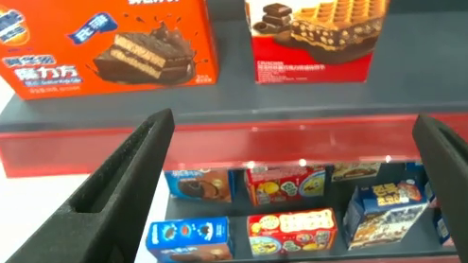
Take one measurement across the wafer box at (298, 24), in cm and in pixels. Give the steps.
Physical span ≈ 9.3 cm
Edge pixels: (249, 24), (383, 24)
Span in pixels = 383 - 249 = 134 px
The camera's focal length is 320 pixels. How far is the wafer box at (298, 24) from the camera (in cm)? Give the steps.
Depth = focal length · physical span / span in pixels = 320 · 9.3 / 134 = 22.2 cm
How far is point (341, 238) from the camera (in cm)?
52.9
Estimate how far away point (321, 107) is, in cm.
24.2
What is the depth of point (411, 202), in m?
0.431
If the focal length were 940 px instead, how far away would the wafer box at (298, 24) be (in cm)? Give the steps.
Depth = focal length · physical span / span in pixels = 940 · 9.3 / 134 = 65.2 cm
